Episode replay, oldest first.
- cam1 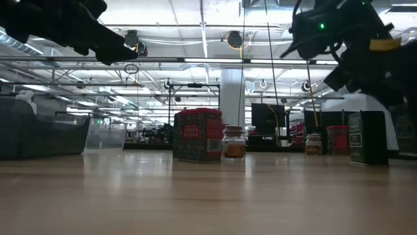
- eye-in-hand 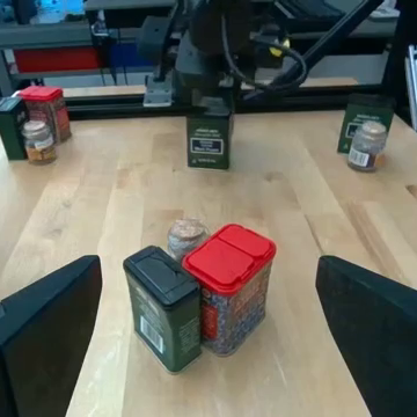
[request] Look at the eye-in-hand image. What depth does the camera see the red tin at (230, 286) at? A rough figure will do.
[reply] 25 cm.
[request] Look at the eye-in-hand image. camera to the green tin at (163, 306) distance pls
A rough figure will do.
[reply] 24 cm.
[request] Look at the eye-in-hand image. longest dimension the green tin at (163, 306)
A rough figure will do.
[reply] 10 cm.
